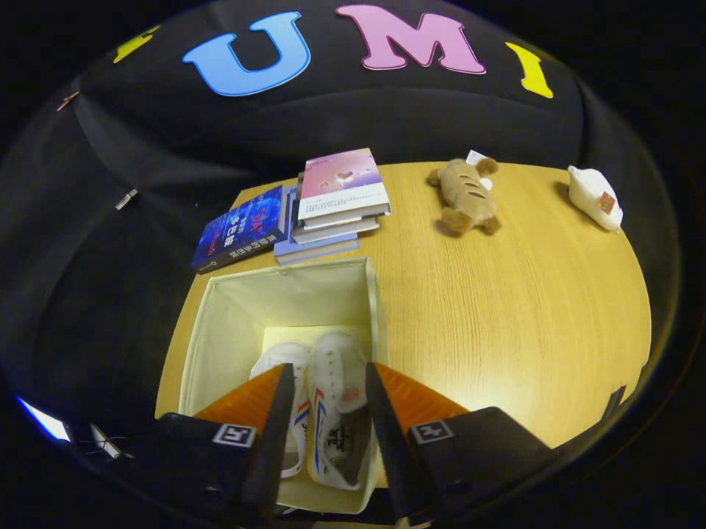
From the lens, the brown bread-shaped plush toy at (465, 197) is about 39.8 cm away.
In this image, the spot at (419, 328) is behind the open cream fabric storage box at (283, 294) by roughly 7.1 cm.
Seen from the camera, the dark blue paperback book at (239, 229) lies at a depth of 47.5 cm.
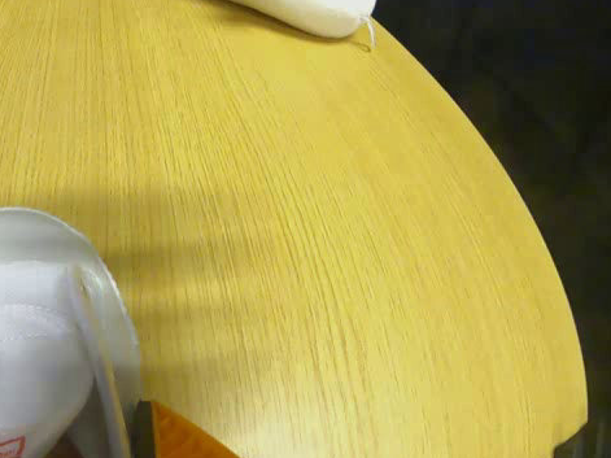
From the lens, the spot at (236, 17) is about 37.1 cm away.
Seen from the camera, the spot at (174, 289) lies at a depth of 20.4 cm.
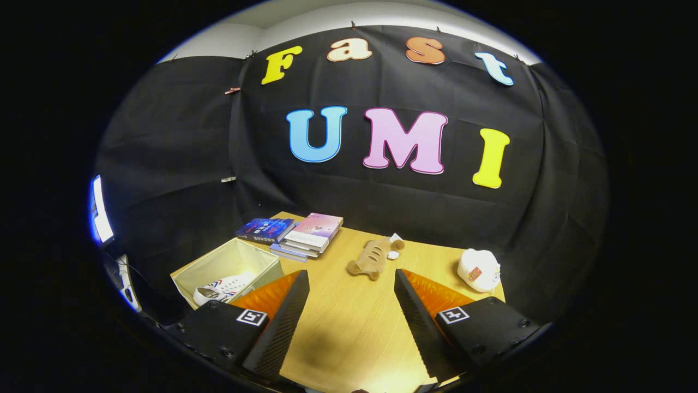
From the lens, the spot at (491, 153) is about 57.2 cm away.
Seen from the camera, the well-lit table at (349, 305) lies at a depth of 43.2 cm.
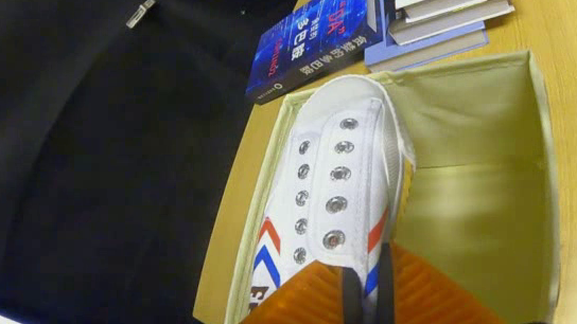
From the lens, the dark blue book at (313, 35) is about 47.8 cm away.
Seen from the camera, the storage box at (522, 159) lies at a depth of 26.7 cm.
